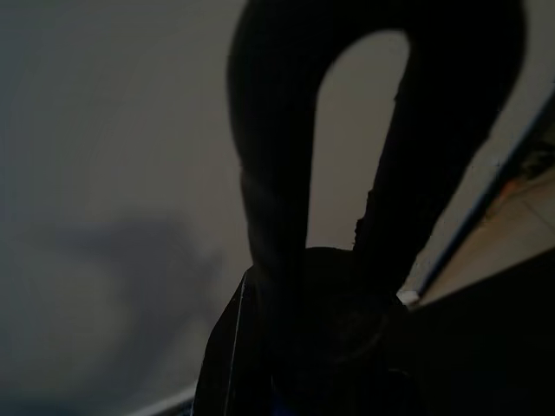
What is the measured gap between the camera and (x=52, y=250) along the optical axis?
27.2cm

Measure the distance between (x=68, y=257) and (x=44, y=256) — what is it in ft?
0.055

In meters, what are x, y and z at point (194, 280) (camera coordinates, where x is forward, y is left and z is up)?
(0.358, 0.085, -0.080)

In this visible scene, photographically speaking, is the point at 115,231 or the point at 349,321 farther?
the point at 115,231

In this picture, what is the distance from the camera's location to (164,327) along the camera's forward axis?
392 millimetres

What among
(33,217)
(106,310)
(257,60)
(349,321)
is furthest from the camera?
(106,310)

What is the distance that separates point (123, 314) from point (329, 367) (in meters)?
0.342

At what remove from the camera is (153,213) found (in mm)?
285

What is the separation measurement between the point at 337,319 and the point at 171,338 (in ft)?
1.299

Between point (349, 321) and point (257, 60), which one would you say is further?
point (349, 321)

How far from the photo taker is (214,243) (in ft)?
1.093

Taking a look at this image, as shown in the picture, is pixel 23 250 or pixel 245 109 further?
pixel 23 250

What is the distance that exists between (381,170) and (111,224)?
0.862ft

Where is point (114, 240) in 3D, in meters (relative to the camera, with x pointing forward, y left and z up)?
(0.288, 0.135, -0.032)

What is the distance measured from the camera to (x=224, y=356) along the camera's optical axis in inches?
2.68

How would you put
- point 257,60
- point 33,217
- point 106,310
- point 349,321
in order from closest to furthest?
1. point 257,60
2. point 349,321
3. point 33,217
4. point 106,310

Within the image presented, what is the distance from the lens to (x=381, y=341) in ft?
0.221

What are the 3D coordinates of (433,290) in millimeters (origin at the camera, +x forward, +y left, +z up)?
(708, -314, -180)

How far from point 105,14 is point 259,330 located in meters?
0.193

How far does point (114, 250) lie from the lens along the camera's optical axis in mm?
295

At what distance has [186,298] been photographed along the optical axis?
0.373 meters

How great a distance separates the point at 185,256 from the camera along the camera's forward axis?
330 millimetres

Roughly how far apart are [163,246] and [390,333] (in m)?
0.273
